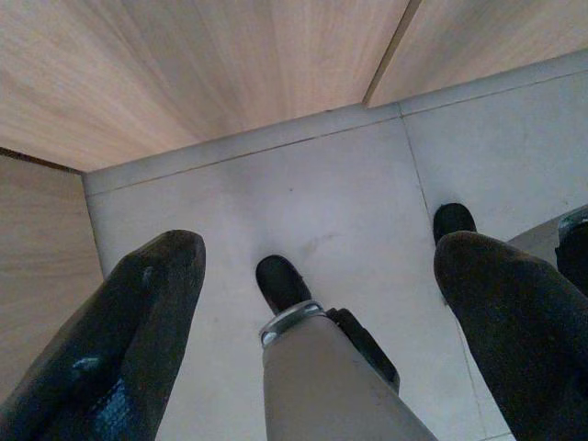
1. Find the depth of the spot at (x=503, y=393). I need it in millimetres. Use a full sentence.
Seen from the camera, the spot at (x=503, y=393) lies at a depth of 75 millimetres.
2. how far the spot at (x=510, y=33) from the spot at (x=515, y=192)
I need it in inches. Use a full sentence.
A string stretched from the spot at (x=510, y=33) to the spot at (x=515, y=192) would measure 11.4 inches.
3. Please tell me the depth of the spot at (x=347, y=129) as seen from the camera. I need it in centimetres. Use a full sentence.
The distance from the camera to the spot at (x=347, y=129) is 64.7 centimetres.
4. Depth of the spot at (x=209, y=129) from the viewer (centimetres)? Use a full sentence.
The spot at (x=209, y=129) sits 55.6 centimetres from the camera.
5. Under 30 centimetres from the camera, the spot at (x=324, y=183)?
no
